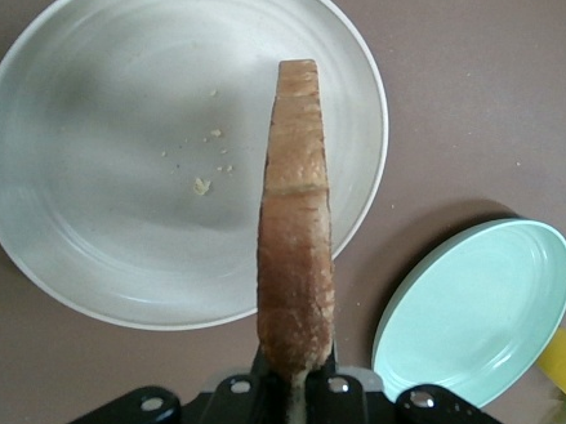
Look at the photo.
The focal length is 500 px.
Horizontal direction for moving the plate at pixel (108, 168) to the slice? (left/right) right
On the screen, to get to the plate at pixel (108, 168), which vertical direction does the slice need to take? up
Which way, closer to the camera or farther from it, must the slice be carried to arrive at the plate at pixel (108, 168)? farther
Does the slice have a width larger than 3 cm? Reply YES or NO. NO
